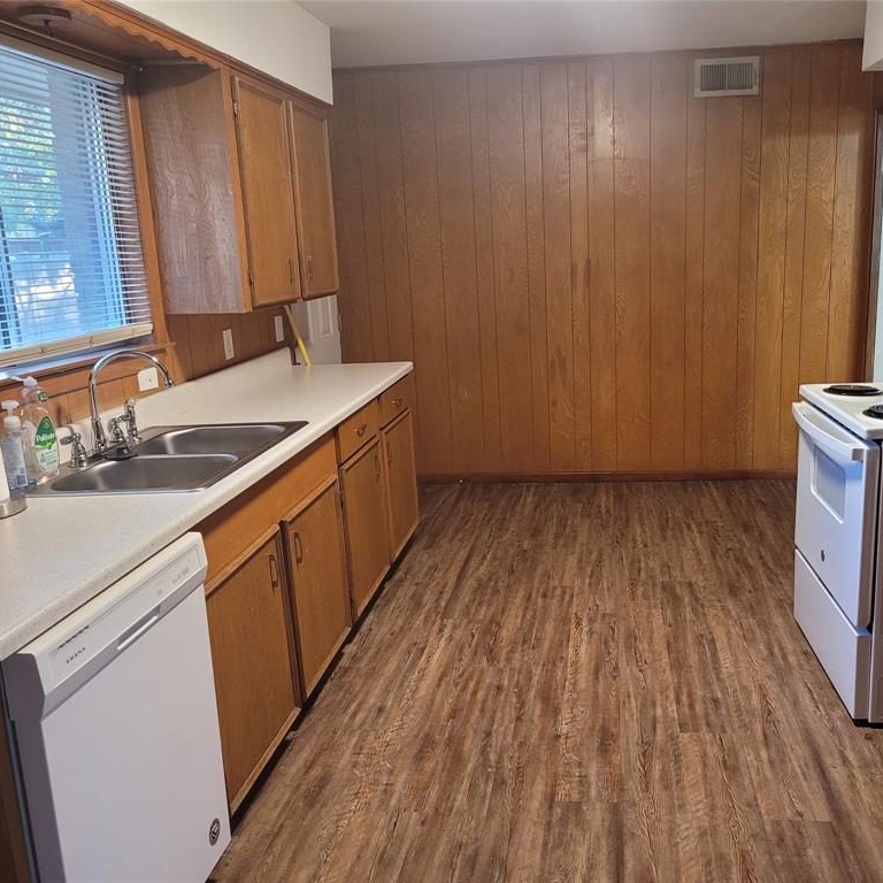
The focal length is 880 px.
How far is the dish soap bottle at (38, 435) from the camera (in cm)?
228.3
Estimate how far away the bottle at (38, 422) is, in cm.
228.3
